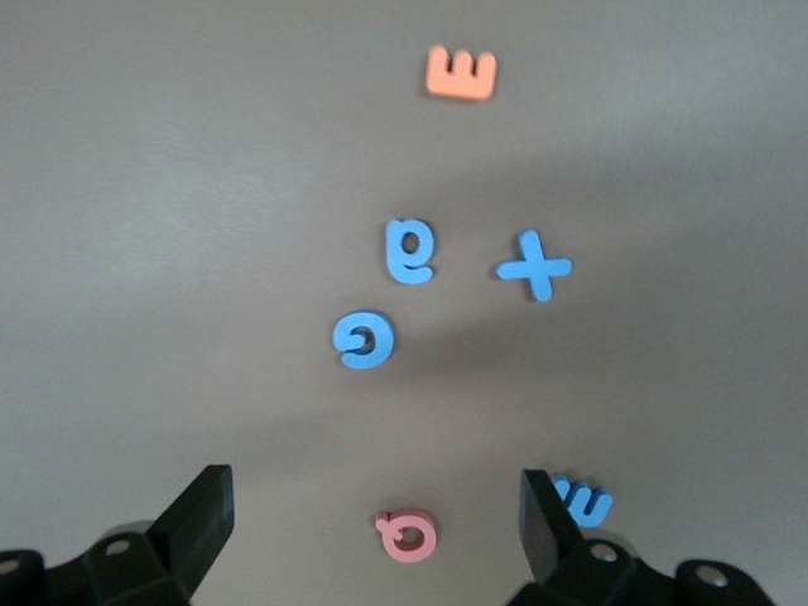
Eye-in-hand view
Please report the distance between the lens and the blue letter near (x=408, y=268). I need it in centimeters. 25.7 cm
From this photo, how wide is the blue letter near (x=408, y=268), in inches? 0.9 in
